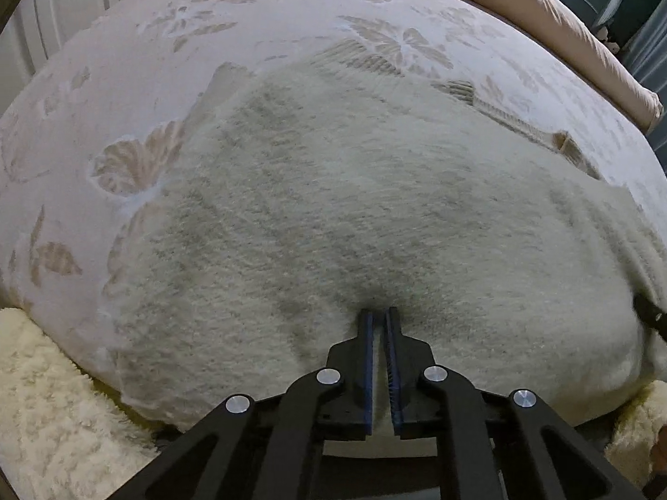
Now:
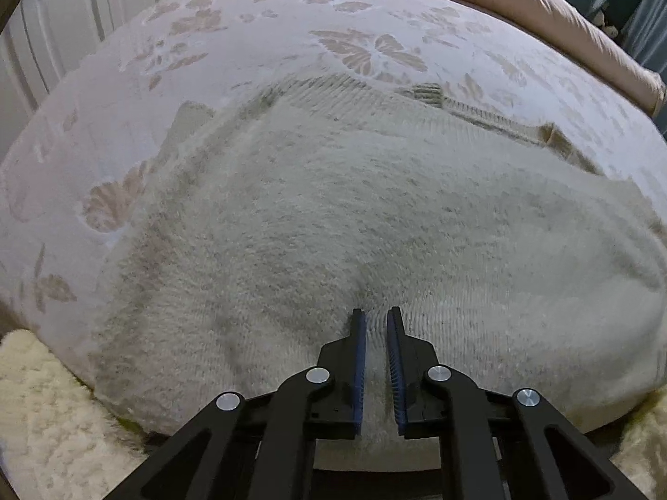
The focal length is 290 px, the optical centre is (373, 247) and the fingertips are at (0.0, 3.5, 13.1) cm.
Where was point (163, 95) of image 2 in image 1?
[189, 58]
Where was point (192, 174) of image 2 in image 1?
[234, 135]
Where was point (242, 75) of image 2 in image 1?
[275, 48]
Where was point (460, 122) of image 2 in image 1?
[487, 121]
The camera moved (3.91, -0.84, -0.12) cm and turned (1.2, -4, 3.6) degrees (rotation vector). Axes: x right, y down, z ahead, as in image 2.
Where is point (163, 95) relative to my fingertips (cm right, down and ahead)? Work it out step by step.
Match in image 1: (189, 58)
Lens distortion: too large to triangulate
Estimated depth ≈ 18.8 cm
Right of the camera ≈ -19.5 cm
Down from the camera ≈ -14.1 cm
Offset = (right, down, depth) − fingertips = (-19.5, -14.1, 18.8) − (0.0, 3.5, 13.1) = (-19.5, -17.6, 5.7) cm
Between the fingers? no
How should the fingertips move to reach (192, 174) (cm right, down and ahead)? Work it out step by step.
Match in image 1: (234, 135)
Lens distortion: too large to triangulate
Estimated depth ≈ 13.6 cm
Right of the camera ≈ -10.1 cm
Down from the camera ≈ -4.1 cm
Offset = (right, down, depth) − fingertips = (-10.1, -4.1, 13.6) − (0.0, 3.5, 13.1) = (-10.1, -7.6, 0.5) cm
Between the fingers? no
